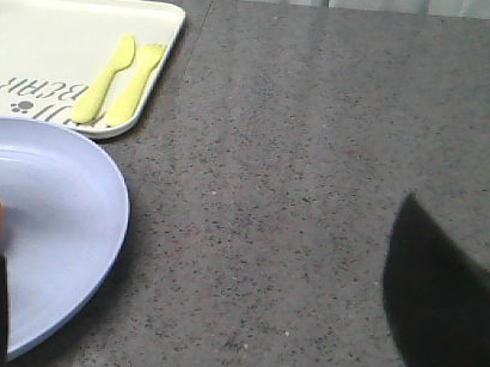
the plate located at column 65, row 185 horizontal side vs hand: left
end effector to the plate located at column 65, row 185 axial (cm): 28.5
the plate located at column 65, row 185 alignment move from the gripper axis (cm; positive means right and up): [-8.8, -13.0]
